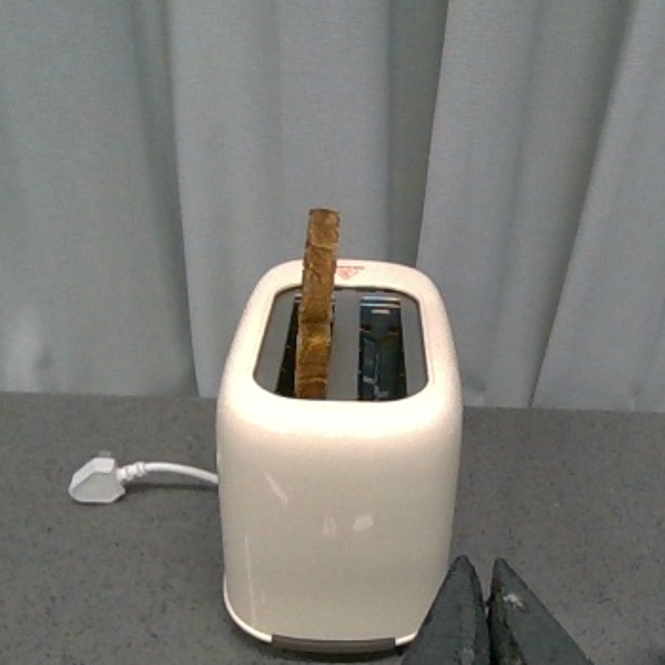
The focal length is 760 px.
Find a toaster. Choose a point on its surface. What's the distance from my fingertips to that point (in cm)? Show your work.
Where the fingertips would meet: at (476, 583), depth ≈ 10.2 cm
Toaster: at (335, 483), depth ≈ 36.9 cm
Forward = object depth - fingertip depth = 36.9 - 10.2 = 26.7 cm
Right of the fingertips ≈ -4.2 cm
Down from the fingertips ≈ 0.0 cm
Straight-line distance = sqrt(forward^2 + right^2 + down^2) = sqrt(26.7^2 + (-4.2)^2 + 0.0^2) = 27.0 cm
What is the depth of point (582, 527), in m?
0.560
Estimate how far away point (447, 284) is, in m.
0.630
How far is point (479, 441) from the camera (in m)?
0.650
